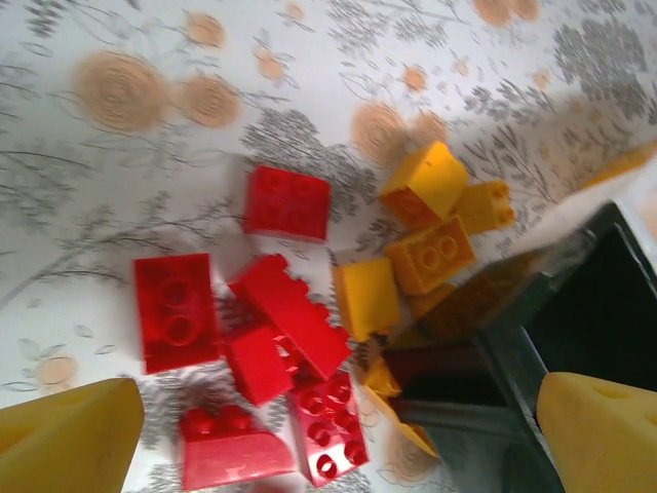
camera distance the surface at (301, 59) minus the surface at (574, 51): -127 mm
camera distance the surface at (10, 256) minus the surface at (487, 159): -132 mm
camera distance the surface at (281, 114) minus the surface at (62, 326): 57 mm
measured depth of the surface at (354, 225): 240 mm
